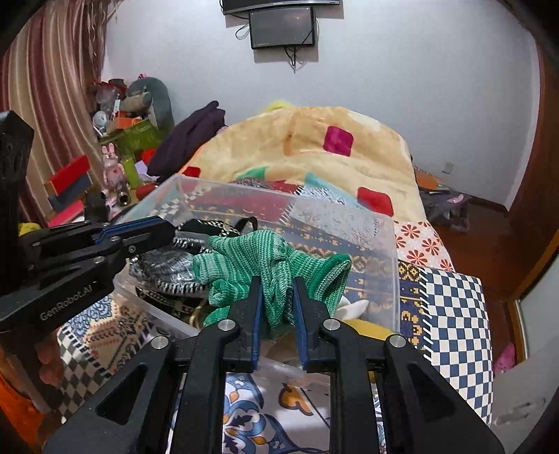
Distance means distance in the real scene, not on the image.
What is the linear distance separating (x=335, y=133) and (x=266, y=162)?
227 mm

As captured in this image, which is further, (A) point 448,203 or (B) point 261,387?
(A) point 448,203

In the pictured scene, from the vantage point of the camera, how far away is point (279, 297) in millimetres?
108

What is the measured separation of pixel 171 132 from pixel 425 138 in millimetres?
1569

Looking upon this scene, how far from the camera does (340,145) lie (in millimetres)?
578

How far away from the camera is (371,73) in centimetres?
97.6

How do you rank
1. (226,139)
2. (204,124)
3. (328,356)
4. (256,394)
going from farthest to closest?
(204,124) > (226,139) > (256,394) > (328,356)

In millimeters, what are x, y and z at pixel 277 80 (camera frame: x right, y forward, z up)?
(27, 1177, 1000)

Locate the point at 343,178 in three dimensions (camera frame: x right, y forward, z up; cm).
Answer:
(17.1, 49.6, 13.0)

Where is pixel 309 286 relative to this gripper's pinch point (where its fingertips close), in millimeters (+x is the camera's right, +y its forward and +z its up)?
(20, -8, 5)

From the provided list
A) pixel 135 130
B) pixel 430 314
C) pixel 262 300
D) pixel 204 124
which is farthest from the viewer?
pixel 135 130

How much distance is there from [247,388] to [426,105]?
5.392ft

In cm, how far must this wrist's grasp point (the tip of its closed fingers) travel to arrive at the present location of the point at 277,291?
2.1

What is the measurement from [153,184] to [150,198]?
2.395 feet

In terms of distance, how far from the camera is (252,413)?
126 millimetres

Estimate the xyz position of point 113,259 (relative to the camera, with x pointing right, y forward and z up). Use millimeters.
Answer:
(-85, 92, -15)

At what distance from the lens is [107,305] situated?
18.9 cm

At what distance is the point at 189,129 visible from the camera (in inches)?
29.60

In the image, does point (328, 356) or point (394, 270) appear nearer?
point (328, 356)

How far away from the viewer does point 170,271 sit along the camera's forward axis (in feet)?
0.496

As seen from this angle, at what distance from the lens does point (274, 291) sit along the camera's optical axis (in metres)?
0.110

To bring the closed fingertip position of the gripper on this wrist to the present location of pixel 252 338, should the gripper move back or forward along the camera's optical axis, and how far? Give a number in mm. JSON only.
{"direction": "back", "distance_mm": 58}

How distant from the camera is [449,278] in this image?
0.210 m

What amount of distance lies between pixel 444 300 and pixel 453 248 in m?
1.169

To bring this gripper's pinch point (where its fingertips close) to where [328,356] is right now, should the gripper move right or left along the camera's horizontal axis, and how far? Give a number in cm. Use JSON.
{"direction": "right", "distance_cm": 1.8}

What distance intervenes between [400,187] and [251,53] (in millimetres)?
1289

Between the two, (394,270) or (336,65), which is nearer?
(394,270)
